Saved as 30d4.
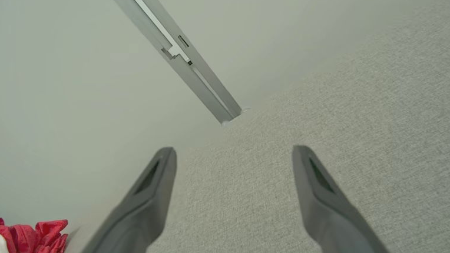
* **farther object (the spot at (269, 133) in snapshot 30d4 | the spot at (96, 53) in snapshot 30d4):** the spot at (96, 53) in snapshot 30d4
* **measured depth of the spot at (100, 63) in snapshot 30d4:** 75.7 cm
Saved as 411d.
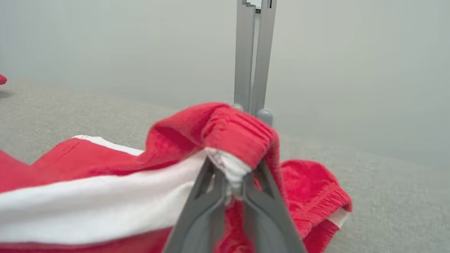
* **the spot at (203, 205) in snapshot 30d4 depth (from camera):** 34.5 cm
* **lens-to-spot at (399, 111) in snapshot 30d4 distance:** 26.8 cm
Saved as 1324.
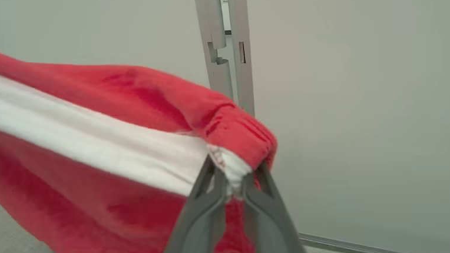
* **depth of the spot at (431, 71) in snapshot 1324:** 38.9 cm
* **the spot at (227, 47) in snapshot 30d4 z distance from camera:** 73.0 cm
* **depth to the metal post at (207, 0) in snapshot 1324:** 43.5 cm
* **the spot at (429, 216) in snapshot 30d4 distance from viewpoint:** 18.9 cm
